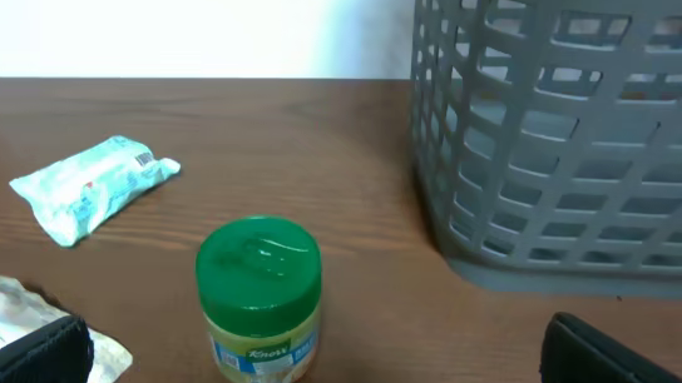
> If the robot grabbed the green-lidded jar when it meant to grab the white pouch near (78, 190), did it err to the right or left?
Right.
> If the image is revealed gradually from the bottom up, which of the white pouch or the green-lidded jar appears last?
The white pouch.
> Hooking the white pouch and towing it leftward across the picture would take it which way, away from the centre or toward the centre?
Away from the centre.
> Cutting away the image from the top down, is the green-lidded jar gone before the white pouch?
No.
